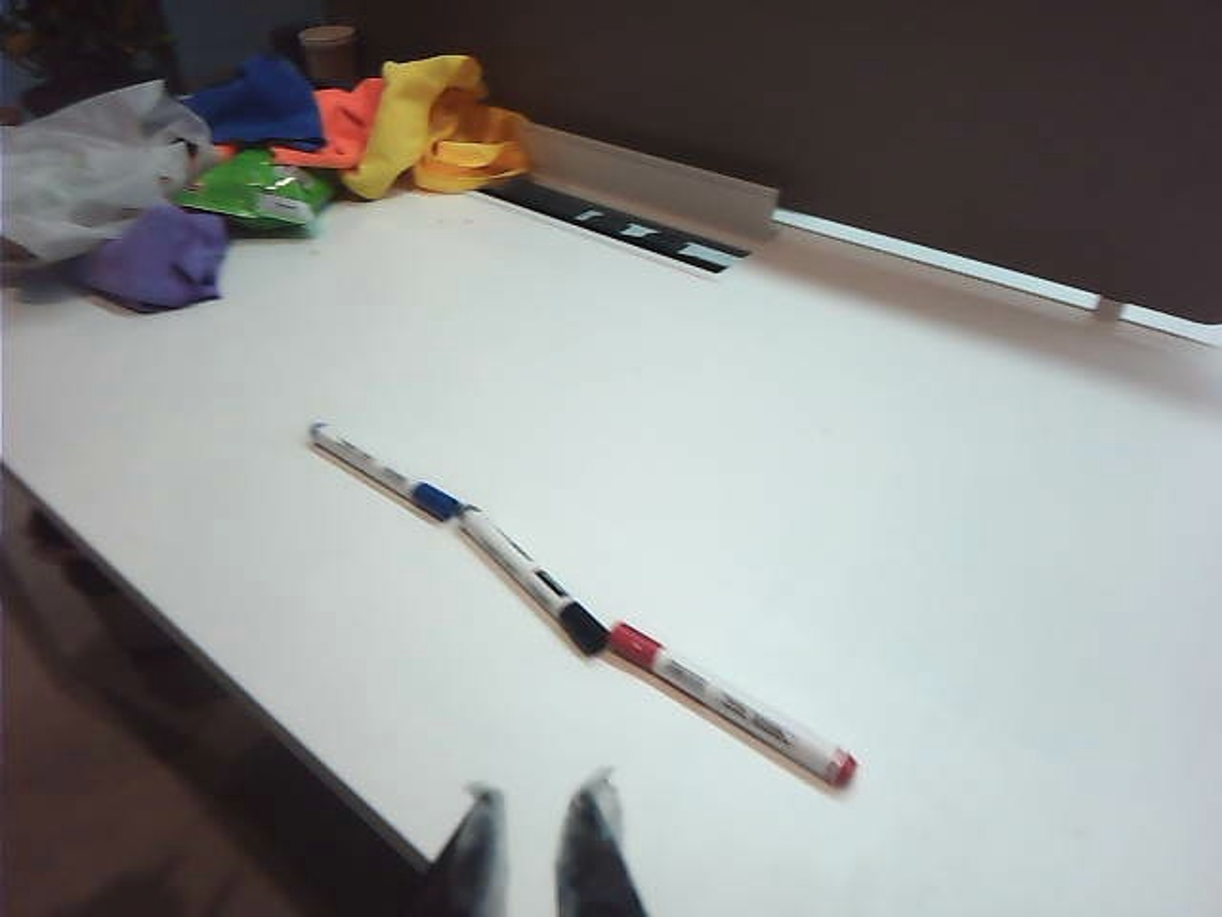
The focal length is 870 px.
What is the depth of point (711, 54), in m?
0.854
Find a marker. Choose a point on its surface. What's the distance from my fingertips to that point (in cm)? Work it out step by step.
Where the fingertips would meet: at (540, 794), depth: about 9.6 cm
Marker: at (812, 753), depth: about 41.4 cm
Forward = object depth - fingertip depth = 41.4 - 9.6 = 31.8 cm
Right of the fingertips: about 9.9 cm
Down from the fingertips: about 10.4 cm
Straight-line distance = sqrt(forward^2 + right^2 + down^2) = sqrt(31.8^2 + 9.9^2 + 10.4^2) = 34.9 cm
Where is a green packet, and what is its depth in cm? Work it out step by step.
Position in the image: (256, 191)
Opposite edges: (244, 224), (267, 151)
Size in the image = sqrt((267 - 244)^2 + (224 - 151)^2) = 77 px
Actual size: about 8.6 cm
Depth = focal length * actual size / size in the image = 870 * 8.6 / 77 = 97.2 cm
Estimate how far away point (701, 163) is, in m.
0.935
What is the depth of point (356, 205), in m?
0.991
